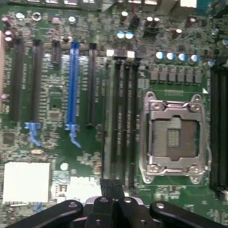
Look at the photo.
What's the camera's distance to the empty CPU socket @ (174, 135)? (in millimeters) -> About 215 millimeters from the camera.
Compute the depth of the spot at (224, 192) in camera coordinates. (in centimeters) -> Around 20.7 centimeters.
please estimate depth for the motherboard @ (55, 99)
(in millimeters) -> About 203 millimeters.
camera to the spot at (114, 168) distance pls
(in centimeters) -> That's 20.4 centimeters.
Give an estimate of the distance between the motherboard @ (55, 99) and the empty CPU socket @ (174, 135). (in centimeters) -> Close to 13.9 centimeters.
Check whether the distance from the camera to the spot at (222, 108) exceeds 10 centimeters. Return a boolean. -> True
